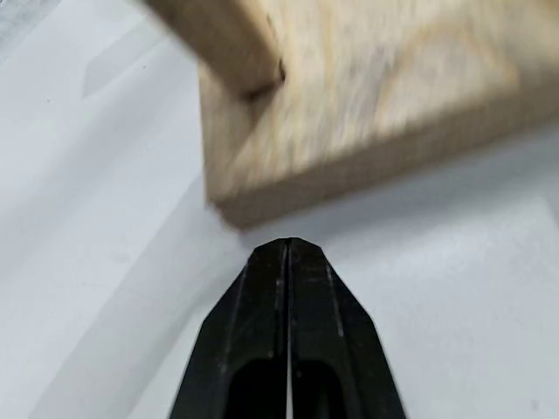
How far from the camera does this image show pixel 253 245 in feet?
0.308

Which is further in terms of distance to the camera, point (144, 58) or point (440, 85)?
point (144, 58)

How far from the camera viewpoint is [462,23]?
0.247 feet

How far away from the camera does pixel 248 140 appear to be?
91 mm

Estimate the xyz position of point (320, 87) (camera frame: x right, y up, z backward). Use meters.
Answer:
(0.012, 0.046, -0.086)

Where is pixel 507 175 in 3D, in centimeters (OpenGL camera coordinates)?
(6.2, 1.5, -7.4)

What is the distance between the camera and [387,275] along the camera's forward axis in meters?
0.076

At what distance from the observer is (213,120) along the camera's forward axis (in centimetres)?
10.1

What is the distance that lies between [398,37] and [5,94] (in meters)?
0.342

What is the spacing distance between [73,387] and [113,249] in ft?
0.177

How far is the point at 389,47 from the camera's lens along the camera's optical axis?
8.1 centimetres

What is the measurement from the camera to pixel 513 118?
0.240ft

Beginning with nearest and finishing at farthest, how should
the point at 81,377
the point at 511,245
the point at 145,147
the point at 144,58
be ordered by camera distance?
1. the point at 511,245
2. the point at 81,377
3. the point at 145,147
4. the point at 144,58

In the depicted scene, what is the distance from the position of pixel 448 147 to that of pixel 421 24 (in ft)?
0.126

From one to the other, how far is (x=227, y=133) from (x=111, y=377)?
0.097 metres

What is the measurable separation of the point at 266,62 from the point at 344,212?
0.055 metres

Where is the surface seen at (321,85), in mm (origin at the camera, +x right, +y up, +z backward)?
(12, 46, -86)

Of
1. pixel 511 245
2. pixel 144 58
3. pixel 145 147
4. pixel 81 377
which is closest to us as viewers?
pixel 511 245

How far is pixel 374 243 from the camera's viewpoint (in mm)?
81

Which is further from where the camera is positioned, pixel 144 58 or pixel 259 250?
pixel 144 58

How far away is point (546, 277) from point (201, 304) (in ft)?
0.323

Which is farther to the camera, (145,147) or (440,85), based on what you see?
(145,147)

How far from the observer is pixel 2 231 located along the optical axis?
15.4 centimetres
